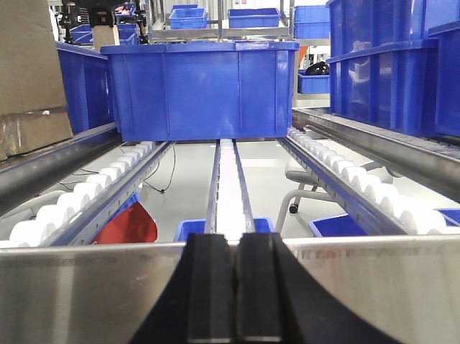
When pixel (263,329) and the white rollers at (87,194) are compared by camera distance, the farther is the white rollers at (87,194).
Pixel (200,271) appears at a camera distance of 89 mm.
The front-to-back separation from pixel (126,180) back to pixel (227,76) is 177 mm.
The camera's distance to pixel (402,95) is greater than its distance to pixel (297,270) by 545 mm.
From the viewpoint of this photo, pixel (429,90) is 636 mm away.
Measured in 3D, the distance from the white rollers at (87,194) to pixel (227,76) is 360 mm.
